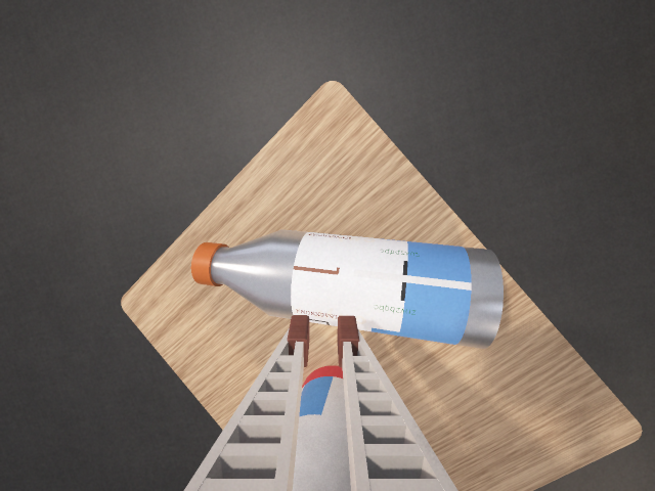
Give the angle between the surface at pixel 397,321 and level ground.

Around 25°

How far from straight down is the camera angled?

Around 14°

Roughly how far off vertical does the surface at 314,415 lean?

Around 0°

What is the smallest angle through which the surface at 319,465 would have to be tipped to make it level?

Around 90°

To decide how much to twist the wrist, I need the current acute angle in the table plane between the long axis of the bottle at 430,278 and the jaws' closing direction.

Around 4°

